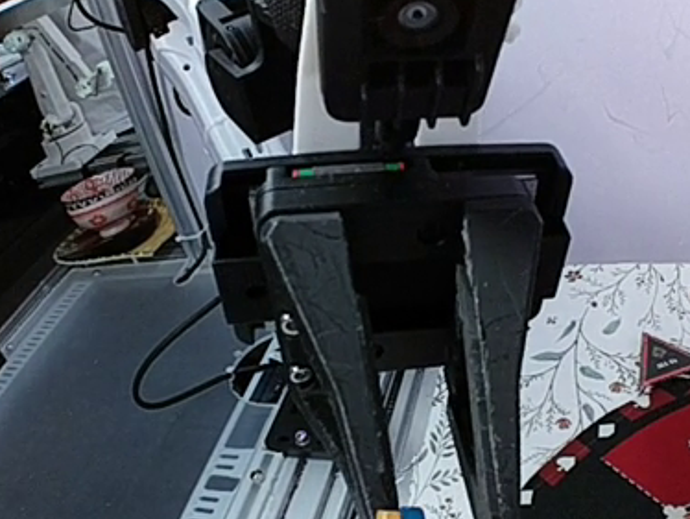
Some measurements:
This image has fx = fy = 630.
<question>How far from the camera would you say the surface at column 338, row 348 is?
A. 1.02 m B. 0.52 m C. 0.13 m D. 0.26 m</question>
<answer>C</answer>
<question>What's the camera's distance to the surface at column 441, row 403?
A. 0.49 m B. 0.93 m</question>
<answer>A</answer>
<question>Is the surface at column 440, row 361 nearer the camera than the surface at column 569, row 313, or is it the reverse?
A. the surface at column 569, row 313 B. the surface at column 440, row 361</question>
<answer>B</answer>
<question>Which is at less depth: the surface at column 58, row 453 or the surface at column 545, row 399?
A. the surface at column 58, row 453 B. the surface at column 545, row 399</question>
<answer>B</answer>
<question>What's the distance between the surface at column 545, row 399 and the surface at column 338, row 348?
A. 0.25 m B. 0.58 m C. 0.38 m</question>
<answer>C</answer>
<question>distance from camera to the surface at column 543, row 503?
A. 0.19 m B. 0.39 m</question>
<answer>B</answer>
